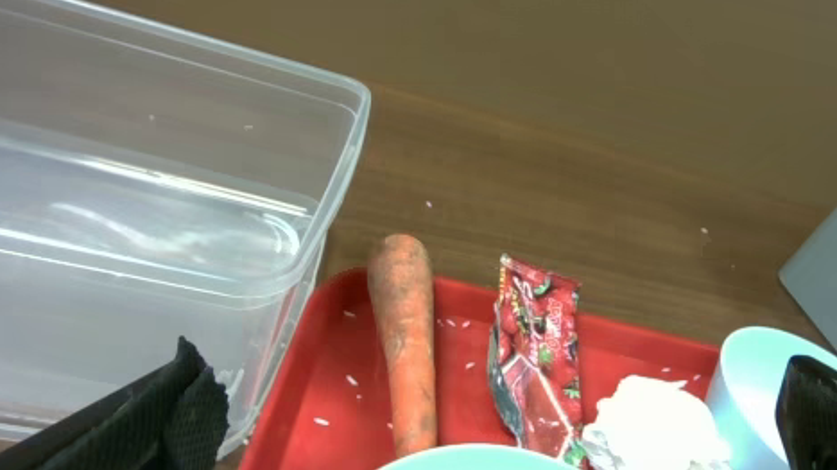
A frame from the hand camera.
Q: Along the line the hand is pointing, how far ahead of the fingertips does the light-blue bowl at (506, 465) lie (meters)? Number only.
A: 0.104
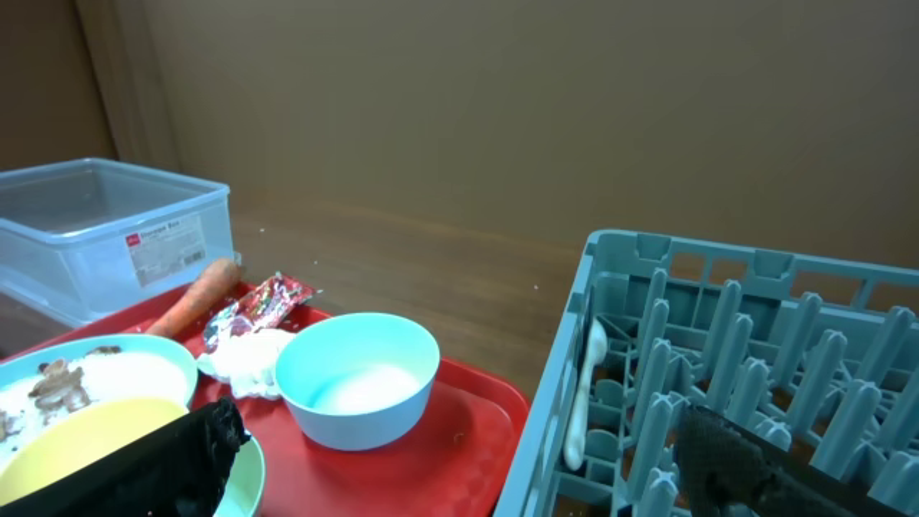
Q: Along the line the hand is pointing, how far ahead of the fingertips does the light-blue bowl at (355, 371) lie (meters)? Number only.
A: 0.242
